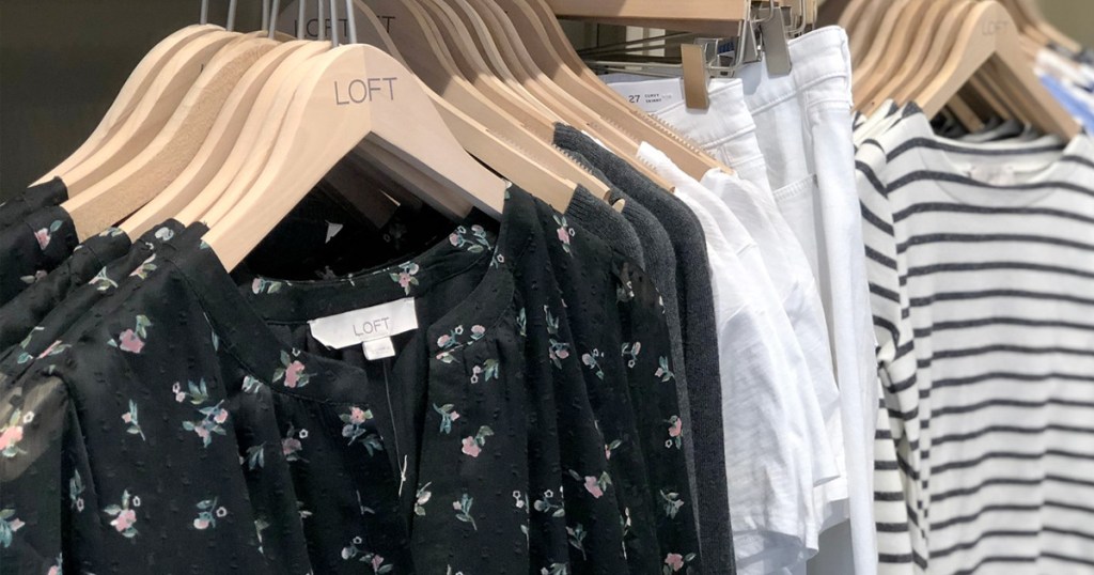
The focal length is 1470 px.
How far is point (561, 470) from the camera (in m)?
1.059
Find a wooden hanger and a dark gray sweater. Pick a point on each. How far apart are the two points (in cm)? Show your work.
Wooden hanger: pixel (340, 134), depth ≈ 96.1 cm
Dark gray sweater: pixel (689, 330), depth ≈ 116.5 cm
Offset in the image plane ≈ 28.3 cm
Depth offset = 116.5 - 96.1 = 20.4 cm
Total distance = √(offset in the image plane² + depth offset²) = √(28.3² + 20.4²) = 34.9 cm
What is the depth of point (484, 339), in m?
1.030
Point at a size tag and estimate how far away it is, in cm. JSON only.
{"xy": [365, 324], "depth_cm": 105.1}
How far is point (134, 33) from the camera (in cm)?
131.9
